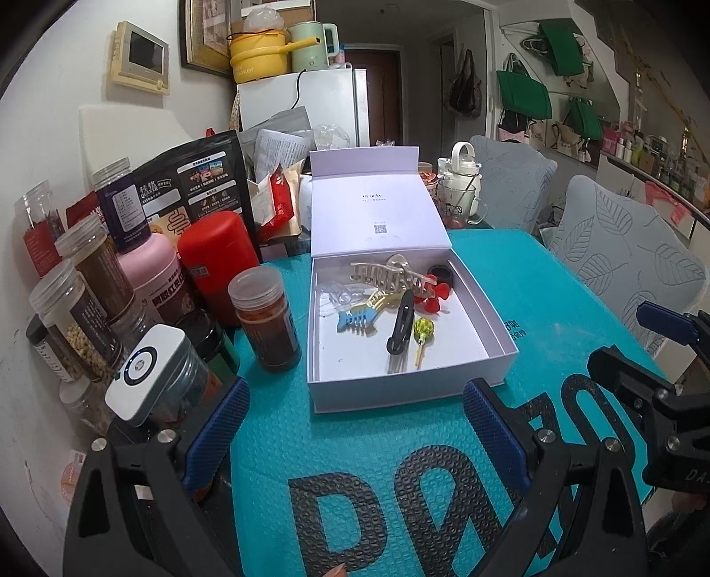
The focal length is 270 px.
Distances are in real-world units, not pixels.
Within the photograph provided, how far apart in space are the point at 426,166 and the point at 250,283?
0.796 metres

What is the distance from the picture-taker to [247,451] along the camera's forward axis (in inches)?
9.42

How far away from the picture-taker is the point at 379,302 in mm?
376

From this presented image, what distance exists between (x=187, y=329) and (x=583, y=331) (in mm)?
570

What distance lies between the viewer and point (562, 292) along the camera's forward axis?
39.0 cm

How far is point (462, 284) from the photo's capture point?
378 millimetres

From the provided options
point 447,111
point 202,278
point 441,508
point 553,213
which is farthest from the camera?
point 447,111

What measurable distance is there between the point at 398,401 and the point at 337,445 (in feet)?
0.258

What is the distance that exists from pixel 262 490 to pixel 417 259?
0.380 m

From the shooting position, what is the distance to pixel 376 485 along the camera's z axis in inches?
8.29

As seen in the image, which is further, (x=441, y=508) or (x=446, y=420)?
(x=446, y=420)

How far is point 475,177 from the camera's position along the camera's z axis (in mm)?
581

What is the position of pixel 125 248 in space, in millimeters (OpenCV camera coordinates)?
(-289, -66, 252)

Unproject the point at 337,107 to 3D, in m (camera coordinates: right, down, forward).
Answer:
(-0.060, -0.755, 0.875)

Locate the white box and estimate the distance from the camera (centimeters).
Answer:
[497, 337], 28.9 centimeters

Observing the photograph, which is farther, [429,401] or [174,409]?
[429,401]

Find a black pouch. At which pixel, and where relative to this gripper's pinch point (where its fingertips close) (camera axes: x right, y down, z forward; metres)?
(200, 187), offset (-0.237, -0.210, 0.218)

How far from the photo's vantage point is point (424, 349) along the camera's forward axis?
33.1 cm

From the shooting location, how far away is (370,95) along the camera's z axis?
3022 mm
